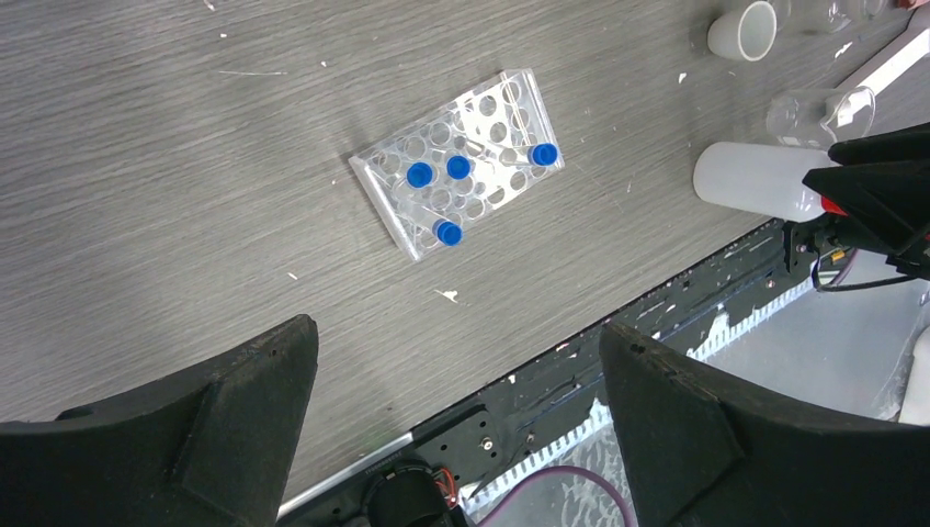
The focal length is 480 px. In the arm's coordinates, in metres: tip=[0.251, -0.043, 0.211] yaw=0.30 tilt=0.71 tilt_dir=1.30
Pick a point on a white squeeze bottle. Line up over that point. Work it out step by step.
White squeeze bottle: at (747, 175)
Spot straight below the gripper: (338, 214)
Gap right in the picture ≈ 0.344 m
Gap up in the picture ≈ 0.016 m
Picture right, in the arm's axes = (cos(yaw), sin(yaw)) = (cos(0.30), sin(0.30)) = (0.955, 0.296)
Picture up, in the arm's axes = (-sin(yaw), cos(yaw)) = (-0.296, 0.955)
Move = gap right × picture right + gap up × picture up = 0.344 × (0.955, 0.296) + 0.016 × (-0.296, 0.955) = (0.324, 0.117) m
Goal = tip + move = (0.251, -0.043) + (0.324, 0.117) = (0.575, 0.074) m
Distance to move = √(0.324² + 0.117²) = 0.344 m
Lined up already (within 0.02 m)? 0.344 ≥ 0.02, so no
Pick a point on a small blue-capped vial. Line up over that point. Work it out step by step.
Small blue-capped vial: at (456, 165)
Spot straight below the gripper: (338, 214)
Gap right in the picture ≈ 0.052 m
Gap up in the picture ≈ 0.037 m
Picture right, in the arm's axes = (cos(yaw), sin(yaw)) = (cos(0.30), sin(0.30)) = (0.955, 0.296)
Picture up, in the arm's axes = (-sin(yaw), cos(yaw)) = (-0.296, 0.955)
Move = gap right × picture right + gap up × picture up = 0.052 × (0.955, 0.296) + 0.037 × (-0.296, 0.955) = (0.039, 0.051) m
Goal = tip + move = (0.251, -0.043) + (0.039, 0.051) = (0.290, 0.008) m
Distance to move = √(0.039² + 0.051²) = 0.064 m
Lined up already (within 0.02 m)? 0.064 ≥ 0.02, so no
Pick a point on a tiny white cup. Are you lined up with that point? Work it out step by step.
Tiny white cup: at (740, 35)
Spot straight below the gripper: (338, 214)
Gap right in the picture ≈ 0.337 m
Gap up in the picture ≈ 0.130 m
Picture right, in the arm's axes = (cos(yaw), sin(yaw)) = (cos(0.30), sin(0.30)) = (0.955, 0.296)
Picture up, in the arm's axes = (-sin(yaw), cos(yaw)) = (-0.296, 0.955)
Move = gap right × picture right + gap up × picture up = 0.337 × (0.955, 0.296) + 0.130 × (-0.296, 0.955) = (0.283, 0.224) m
Goal = tip + move = (0.251, -0.043) + (0.283, 0.224) = (0.534, 0.181) m
Distance to move = √(0.283² + 0.224²) = 0.361 m
Lined up (within 0.02 m)? 0.361 ≥ 0.02, so no
